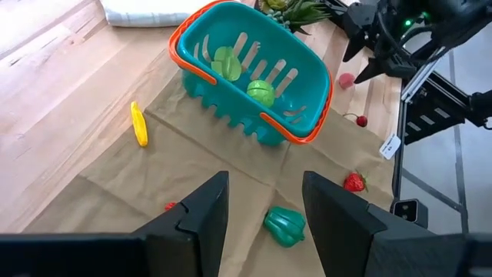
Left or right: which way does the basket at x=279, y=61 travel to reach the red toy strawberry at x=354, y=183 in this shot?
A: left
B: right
B: right
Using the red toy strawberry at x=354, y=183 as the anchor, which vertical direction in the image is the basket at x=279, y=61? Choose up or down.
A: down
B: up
B: up
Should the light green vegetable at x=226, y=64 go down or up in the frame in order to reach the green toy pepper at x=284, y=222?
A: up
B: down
B: down
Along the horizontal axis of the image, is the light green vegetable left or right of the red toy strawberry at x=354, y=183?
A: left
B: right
A: left
